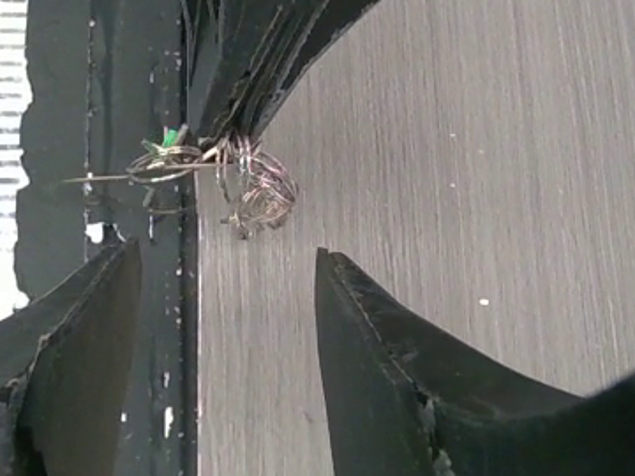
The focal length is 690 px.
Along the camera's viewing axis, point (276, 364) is 44.6 cm out.
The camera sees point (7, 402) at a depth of 6.5 cm.
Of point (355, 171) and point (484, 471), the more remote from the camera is point (355, 171).
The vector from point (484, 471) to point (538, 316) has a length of 45.4 cm.
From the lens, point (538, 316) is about 48.8 cm away.
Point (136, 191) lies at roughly 43.2 cm from the camera.
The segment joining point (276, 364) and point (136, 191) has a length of 14.1 cm.
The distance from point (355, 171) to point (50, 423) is 39.7 cm.
